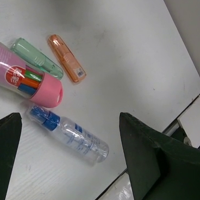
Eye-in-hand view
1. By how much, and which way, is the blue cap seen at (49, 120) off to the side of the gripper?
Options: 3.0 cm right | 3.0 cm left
3.0 cm left
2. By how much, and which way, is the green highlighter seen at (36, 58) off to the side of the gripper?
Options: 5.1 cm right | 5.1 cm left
5.1 cm left
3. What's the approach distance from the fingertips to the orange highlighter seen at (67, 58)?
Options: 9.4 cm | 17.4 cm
17.4 cm
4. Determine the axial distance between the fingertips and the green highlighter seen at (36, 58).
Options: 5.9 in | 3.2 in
5.9 in
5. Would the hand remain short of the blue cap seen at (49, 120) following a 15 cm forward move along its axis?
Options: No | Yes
No
